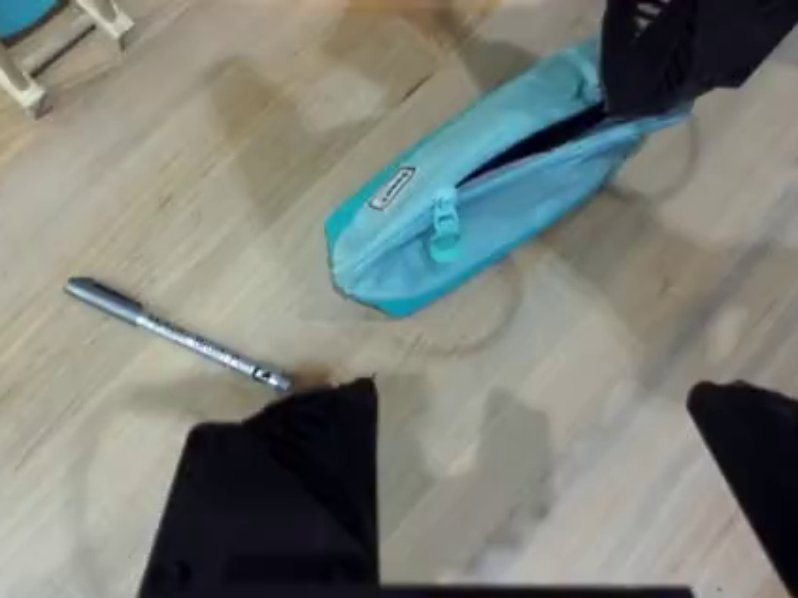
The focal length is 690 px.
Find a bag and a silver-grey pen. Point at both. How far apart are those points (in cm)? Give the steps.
Bag: at (508, 166), depth ≈ 35.7 cm
Silver-grey pen: at (110, 300), depth ≈ 39.6 cm
Gap in the image plane ≈ 23.2 cm
Depth gap = 39.6 − 35.7 = 3.9 cm
Distance = √(gap in the image plane² + depth gap²) = √(23.2² + 3.9²) = 23.5 cm
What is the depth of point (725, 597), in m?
0.431
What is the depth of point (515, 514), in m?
0.421
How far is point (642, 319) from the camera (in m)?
0.450
